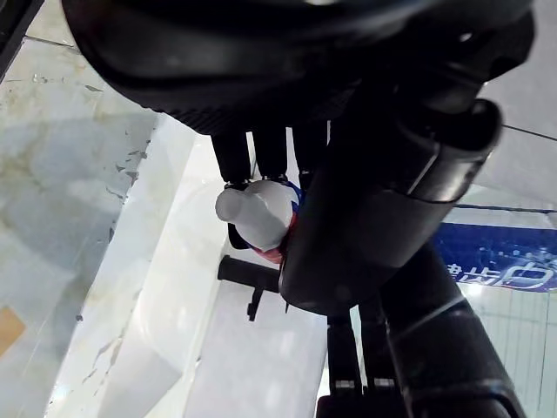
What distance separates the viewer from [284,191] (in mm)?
106

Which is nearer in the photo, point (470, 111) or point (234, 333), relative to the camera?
point (470, 111)

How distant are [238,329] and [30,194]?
1.755 feet

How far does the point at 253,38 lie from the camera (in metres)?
0.043

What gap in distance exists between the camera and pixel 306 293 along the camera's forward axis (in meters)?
0.072

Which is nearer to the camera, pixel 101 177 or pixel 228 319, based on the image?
pixel 101 177

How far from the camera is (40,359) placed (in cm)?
16.9

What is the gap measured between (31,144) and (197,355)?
1.847 ft

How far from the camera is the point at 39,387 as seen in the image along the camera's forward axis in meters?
0.171

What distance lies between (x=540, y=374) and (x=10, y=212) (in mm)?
918

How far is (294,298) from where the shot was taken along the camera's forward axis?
76mm

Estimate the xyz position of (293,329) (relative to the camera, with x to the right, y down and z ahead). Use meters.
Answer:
(0.007, 0.263, 0.637)

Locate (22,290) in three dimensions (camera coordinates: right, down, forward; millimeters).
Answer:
(-165, 43, 160)

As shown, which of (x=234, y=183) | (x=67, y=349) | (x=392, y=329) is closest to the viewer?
(x=392, y=329)

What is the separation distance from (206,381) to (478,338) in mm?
679

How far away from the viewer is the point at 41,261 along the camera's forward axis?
6.47 inches

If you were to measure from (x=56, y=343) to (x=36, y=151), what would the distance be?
0.133 meters

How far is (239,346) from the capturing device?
2.037 ft

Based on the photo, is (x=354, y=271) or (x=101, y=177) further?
(x=101, y=177)

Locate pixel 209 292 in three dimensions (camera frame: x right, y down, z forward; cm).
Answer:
(-18.0, 15.8, 58.2)

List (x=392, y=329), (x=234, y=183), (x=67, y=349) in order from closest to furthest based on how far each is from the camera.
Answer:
(x=392, y=329) → (x=234, y=183) → (x=67, y=349)

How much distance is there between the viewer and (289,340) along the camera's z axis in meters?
0.630

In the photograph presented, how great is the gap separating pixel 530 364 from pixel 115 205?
842 millimetres
